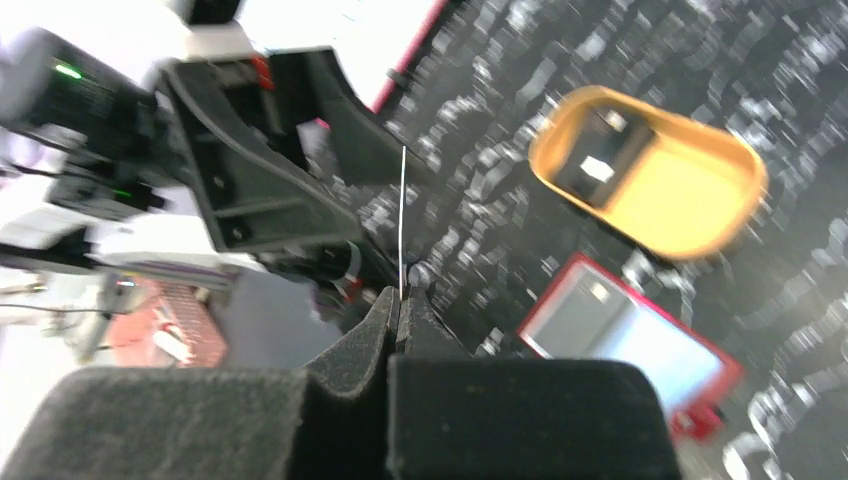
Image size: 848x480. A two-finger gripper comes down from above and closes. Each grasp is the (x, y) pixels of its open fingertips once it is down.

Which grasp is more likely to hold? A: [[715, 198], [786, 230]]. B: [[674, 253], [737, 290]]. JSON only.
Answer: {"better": "A", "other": "finger_hits_object"}

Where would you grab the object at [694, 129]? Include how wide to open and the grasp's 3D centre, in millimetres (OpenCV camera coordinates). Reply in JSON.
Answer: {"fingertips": [[668, 281], [670, 229]], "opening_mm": 44, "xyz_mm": [205, 9, 361]}

